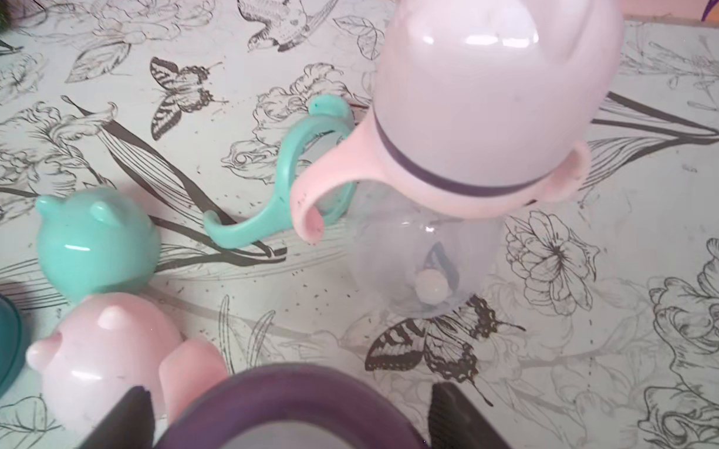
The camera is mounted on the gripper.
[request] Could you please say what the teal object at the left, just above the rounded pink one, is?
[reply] A rounded cap with small ears
[request] What's the distance to the surface at (134,212) from the camera position (inches)? Round it.
[reply] 9 inches
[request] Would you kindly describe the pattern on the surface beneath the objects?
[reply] It has dark line drawings of flowers, leaves and butterflies on a pale background.
[request] Where along the depth axis is the surface at (146,88), counting from the camera (inches)? Round it.
[reply] 13 inches
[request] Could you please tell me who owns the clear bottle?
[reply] I can't tell who owns it from the photo.
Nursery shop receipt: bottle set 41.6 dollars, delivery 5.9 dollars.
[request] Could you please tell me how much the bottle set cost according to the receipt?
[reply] The bottle set cost 41.6 dollars.
[request] From where this photo was taken, how far away is the pink eared cap at pixel (493,82) (inches)? Round it.
[reply] 4 inches
[request] Estimate, in the real 3D scene, the distance from the pink eared cap at pixel (493,82) to the surface at (179,226). Answer in inches. Round it.
[reply] 9 inches
